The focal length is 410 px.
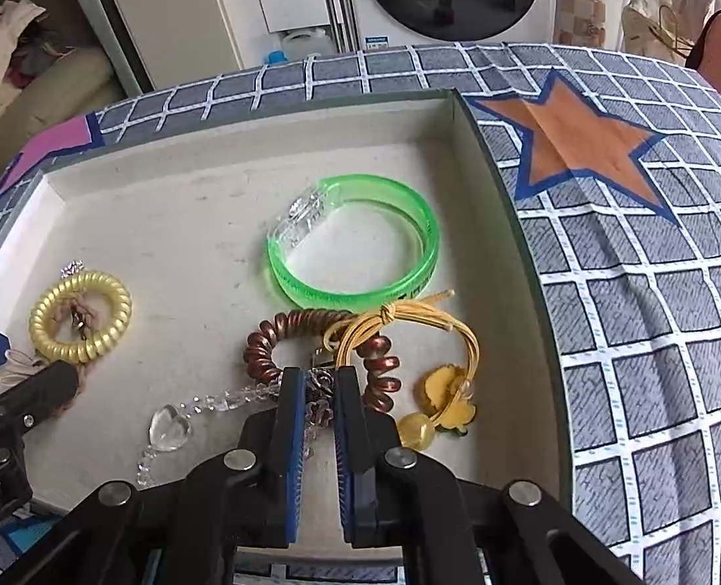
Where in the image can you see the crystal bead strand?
(234, 396)

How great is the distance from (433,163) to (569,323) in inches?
4.35

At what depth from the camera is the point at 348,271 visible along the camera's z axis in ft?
0.586

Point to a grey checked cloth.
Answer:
(690, 356)

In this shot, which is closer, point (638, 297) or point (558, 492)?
point (558, 492)

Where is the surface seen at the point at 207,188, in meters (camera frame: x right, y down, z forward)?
(-0.089, -0.061, 0.221)

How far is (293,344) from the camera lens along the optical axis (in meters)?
0.159

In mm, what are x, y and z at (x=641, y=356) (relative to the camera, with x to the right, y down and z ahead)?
(120, 28, 141)

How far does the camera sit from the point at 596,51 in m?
0.283

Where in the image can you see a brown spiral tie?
(260,350)

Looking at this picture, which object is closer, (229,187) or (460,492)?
(460,492)

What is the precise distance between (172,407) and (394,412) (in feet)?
0.291

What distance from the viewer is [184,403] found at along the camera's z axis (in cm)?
14.9

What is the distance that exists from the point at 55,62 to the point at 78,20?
0.153 m

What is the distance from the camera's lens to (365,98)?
0.202 meters

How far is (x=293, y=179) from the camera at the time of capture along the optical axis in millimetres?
215

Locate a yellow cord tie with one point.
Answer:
(458, 393)

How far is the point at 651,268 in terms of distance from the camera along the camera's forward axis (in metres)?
0.163

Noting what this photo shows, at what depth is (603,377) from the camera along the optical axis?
0.459ft

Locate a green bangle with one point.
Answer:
(359,297)

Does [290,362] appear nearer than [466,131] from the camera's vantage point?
Yes

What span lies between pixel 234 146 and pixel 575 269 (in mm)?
195
